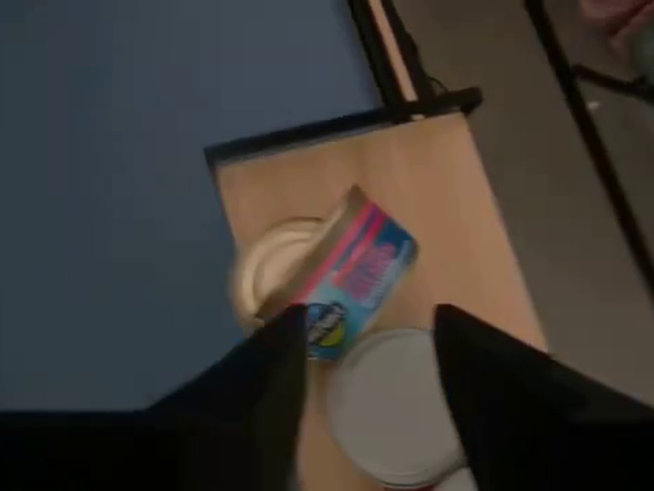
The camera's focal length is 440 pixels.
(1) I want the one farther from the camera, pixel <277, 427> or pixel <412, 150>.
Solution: pixel <412, 150>
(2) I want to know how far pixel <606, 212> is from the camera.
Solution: ~1461 mm
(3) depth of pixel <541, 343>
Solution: ~321 mm
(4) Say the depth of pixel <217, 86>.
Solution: ~494 mm
